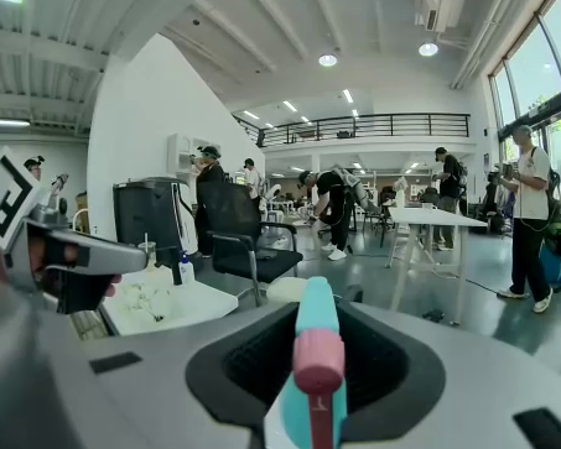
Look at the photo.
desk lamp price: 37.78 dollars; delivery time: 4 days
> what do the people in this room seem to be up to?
working with handheld grippers or cameras
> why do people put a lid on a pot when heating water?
it keeps the heat in so the water boils faster.
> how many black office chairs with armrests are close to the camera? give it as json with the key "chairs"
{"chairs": 1}
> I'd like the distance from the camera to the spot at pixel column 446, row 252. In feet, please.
Approximately 6.8 ft.
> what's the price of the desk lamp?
37.78 dollars
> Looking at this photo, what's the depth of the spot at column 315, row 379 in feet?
Approximately 0.2 ft.
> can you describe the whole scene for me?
it's a big, bright indoor space with high white ceilings, tall windows on the right and a railed upper level at the back. several people are standing around white tables, some with gear on their heads or backs. up close there's a gripper with a pink and light blue item in front of it, and a black office chair just beyond.
